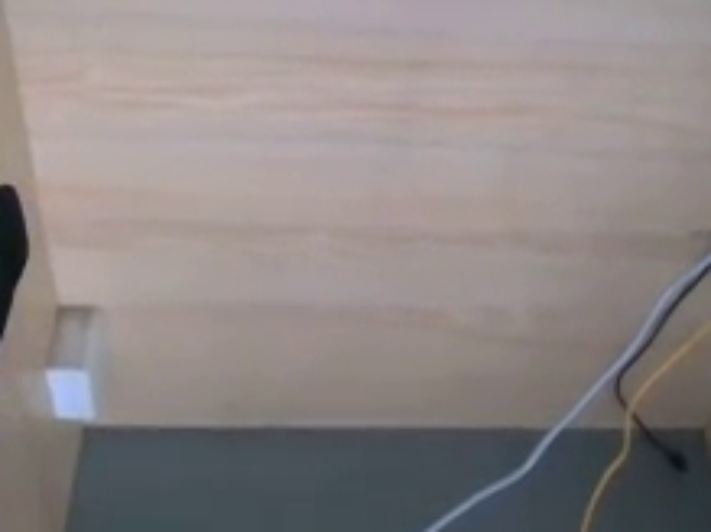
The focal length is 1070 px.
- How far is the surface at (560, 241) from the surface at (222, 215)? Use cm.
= 34.2
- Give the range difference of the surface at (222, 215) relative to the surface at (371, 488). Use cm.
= -20.9
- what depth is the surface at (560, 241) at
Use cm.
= 110.5
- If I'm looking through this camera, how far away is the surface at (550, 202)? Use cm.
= 106.5
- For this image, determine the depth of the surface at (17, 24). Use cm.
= 87.9
